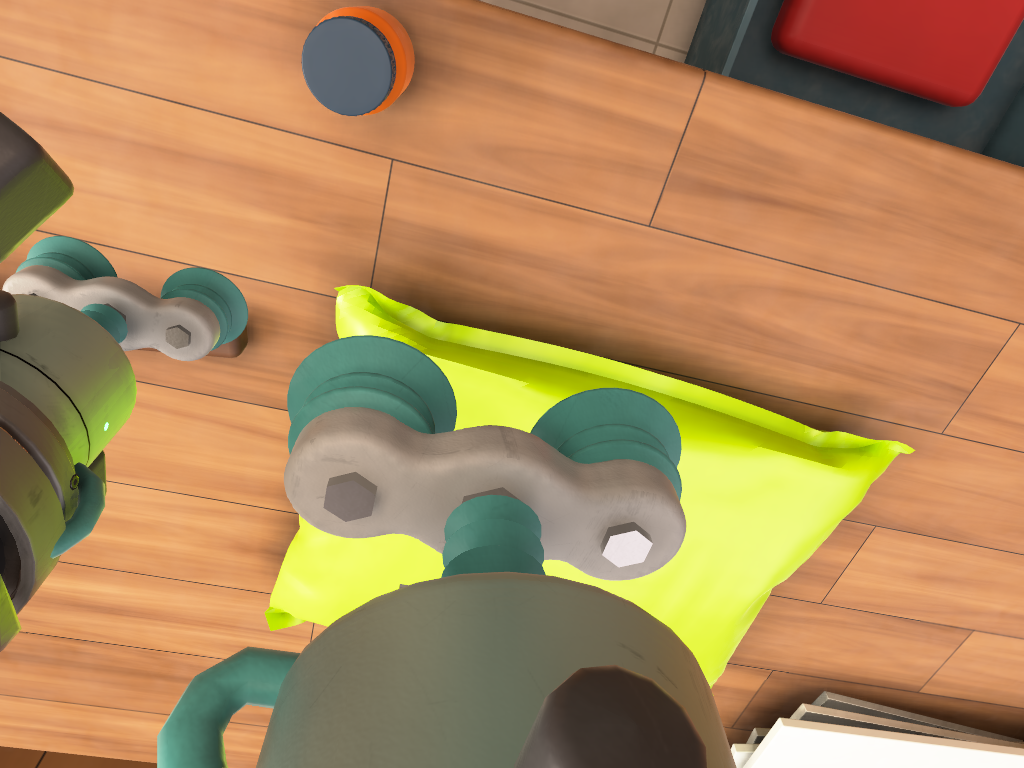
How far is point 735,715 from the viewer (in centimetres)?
84.6

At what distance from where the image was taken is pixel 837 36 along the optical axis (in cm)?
104.8

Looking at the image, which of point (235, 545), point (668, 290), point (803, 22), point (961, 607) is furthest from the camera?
point (803, 22)

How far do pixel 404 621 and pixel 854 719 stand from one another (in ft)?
3.03

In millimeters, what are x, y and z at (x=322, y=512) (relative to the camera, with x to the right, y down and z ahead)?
(-32, 22, 110)

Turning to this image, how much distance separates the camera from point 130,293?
22.9 cm

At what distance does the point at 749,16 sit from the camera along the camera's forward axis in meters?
0.90

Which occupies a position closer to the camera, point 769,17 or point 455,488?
point 455,488

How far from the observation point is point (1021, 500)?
67.5 centimetres

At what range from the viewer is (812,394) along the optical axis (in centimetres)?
60.1

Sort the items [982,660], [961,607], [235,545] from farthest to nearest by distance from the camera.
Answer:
[982,660] > [961,607] > [235,545]

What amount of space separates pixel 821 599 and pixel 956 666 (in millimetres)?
236

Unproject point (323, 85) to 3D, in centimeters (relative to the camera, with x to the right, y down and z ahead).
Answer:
(-10.8, -17.1, 37.5)

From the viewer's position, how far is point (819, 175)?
0.50 metres

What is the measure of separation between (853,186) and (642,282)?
174 millimetres

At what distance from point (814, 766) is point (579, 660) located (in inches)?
36.12

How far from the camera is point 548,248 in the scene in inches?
20.59

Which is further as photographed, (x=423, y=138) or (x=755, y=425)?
(x=755, y=425)

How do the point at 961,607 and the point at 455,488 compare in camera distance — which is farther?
the point at 961,607

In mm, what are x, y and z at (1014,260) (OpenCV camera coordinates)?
(415, -102, 541)

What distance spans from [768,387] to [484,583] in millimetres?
581

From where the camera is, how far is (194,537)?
663 mm

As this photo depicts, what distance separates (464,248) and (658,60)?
194 mm
